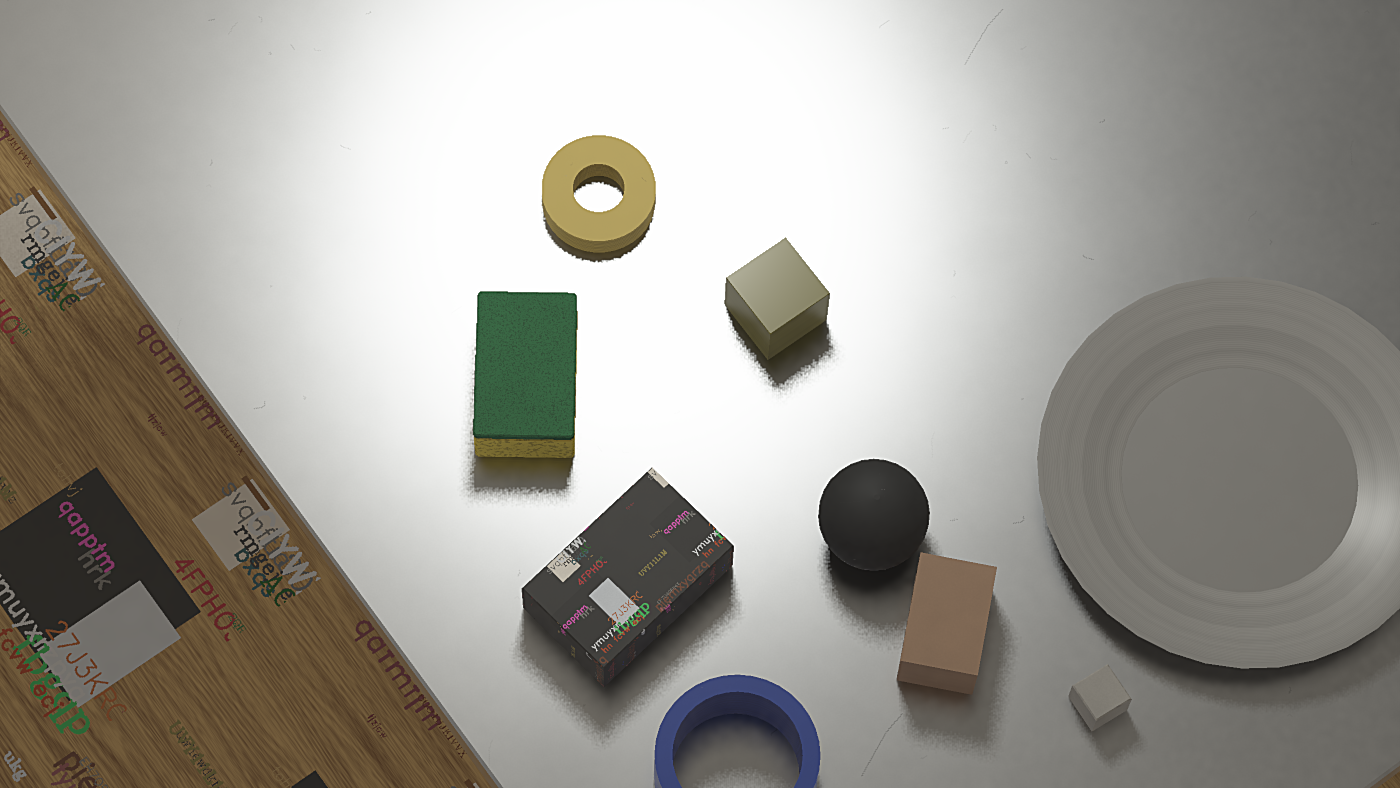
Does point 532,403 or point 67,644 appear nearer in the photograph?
point 532,403

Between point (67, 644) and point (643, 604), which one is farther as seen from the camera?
point (67, 644)

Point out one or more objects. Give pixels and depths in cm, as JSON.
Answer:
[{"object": "cube", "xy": [1099, 697], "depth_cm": 250.5}, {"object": "ball", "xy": [873, 514], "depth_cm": 250.0}]

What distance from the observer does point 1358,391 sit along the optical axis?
258.9 cm

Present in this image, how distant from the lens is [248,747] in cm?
321.3

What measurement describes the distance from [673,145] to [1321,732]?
0.541 meters

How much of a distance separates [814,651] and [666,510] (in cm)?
12.3

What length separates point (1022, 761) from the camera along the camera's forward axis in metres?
2.518

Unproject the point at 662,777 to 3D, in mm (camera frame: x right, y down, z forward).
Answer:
(-22, 223, 2461)

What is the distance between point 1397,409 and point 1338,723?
19.9 centimetres

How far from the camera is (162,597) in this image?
128.02 inches

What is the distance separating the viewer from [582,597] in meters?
2.505

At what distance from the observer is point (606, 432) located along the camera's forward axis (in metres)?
2.583

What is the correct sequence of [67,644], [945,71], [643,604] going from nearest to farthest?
1. [643,604]
2. [945,71]
3. [67,644]

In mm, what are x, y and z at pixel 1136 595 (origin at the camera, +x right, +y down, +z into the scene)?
(261, 121, 2538)

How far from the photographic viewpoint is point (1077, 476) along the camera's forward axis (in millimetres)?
2564

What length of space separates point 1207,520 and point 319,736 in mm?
901

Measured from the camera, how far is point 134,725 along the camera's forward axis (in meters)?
3.217
